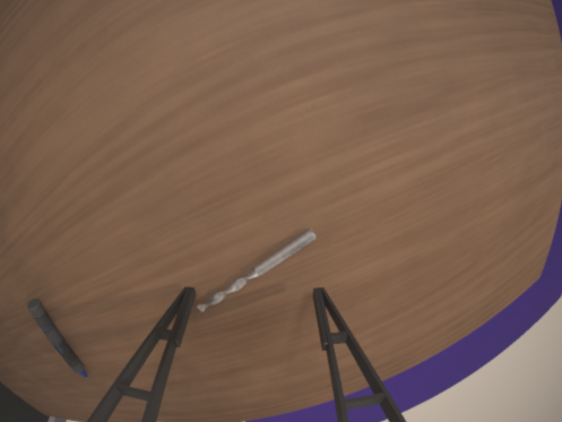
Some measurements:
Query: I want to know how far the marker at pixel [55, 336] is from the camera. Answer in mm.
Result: about 122 mm
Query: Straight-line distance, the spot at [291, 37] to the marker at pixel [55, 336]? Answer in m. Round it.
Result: about 0.24 m
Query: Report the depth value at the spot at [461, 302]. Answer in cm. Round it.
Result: about 17 cm
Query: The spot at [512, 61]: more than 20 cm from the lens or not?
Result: no
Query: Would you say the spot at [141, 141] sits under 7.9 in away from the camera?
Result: yes
